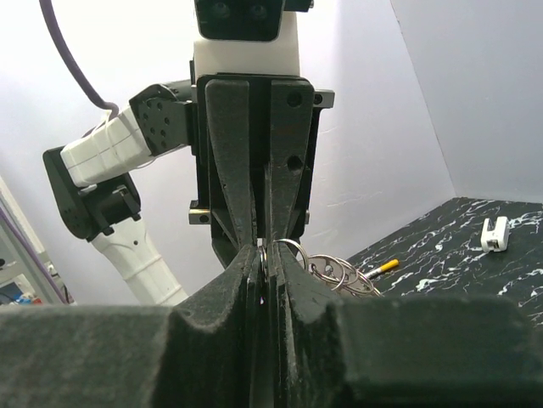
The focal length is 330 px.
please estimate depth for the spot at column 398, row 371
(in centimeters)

3.1 centimeters

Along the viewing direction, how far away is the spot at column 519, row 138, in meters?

0.717 meters

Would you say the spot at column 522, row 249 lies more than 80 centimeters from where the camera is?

no

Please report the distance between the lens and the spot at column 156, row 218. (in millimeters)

780 millimeters

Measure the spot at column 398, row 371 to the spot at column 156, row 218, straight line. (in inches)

31.5 inches

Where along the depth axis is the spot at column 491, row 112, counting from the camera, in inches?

29.6 inches

